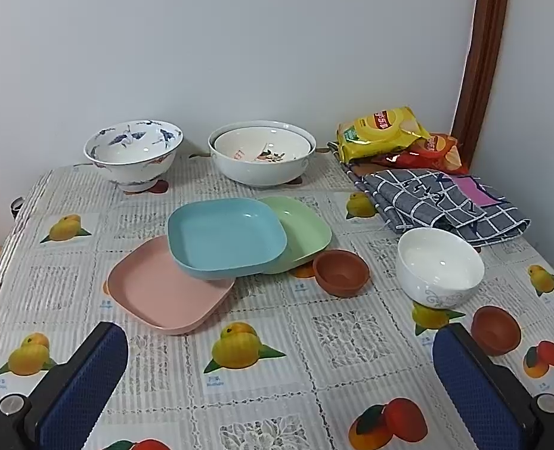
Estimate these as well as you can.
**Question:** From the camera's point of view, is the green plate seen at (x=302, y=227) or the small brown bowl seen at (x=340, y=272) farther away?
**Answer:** the green plate

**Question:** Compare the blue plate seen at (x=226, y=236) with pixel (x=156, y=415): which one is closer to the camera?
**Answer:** pixel (x=156, y=415)

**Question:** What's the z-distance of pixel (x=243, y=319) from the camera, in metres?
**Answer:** 0.415 m

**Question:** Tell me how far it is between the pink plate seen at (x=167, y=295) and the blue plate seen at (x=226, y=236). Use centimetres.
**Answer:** 10.9 cm

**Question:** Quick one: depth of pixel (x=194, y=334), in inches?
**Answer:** 15.4 in

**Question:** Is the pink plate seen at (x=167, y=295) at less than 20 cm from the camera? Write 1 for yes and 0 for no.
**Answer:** 0

